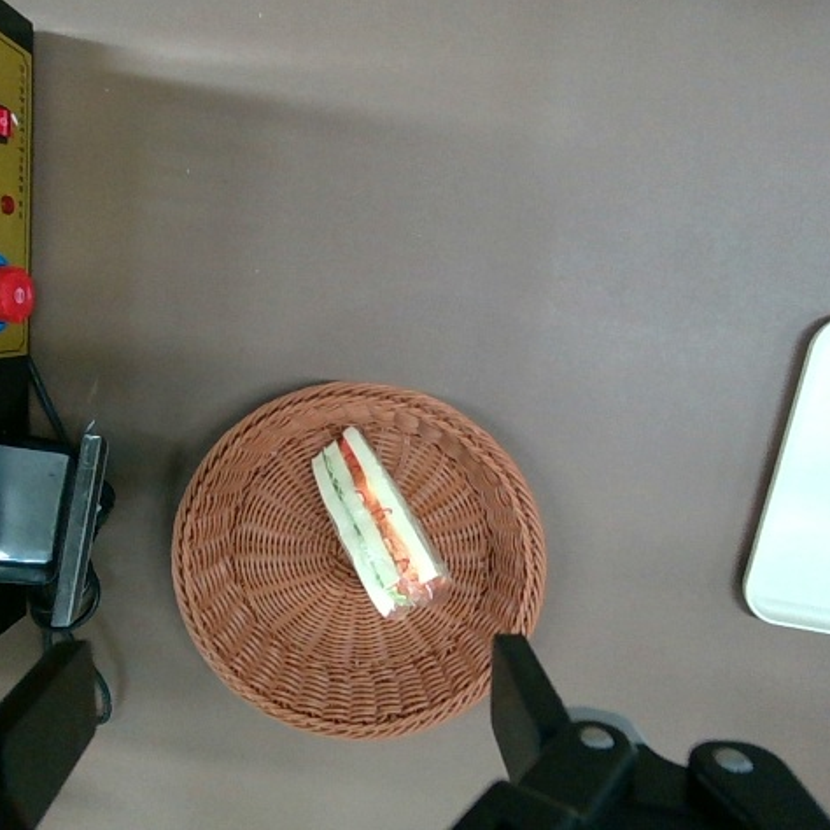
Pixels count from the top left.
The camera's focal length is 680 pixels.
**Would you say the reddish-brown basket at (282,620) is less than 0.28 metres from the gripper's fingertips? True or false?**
False

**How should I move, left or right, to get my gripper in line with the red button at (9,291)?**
My answer: left.

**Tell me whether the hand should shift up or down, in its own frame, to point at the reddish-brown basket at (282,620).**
It's down.

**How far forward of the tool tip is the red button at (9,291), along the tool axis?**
Close to 0.339 metres.

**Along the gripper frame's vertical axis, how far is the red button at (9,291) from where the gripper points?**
Go 0.089 metres up.

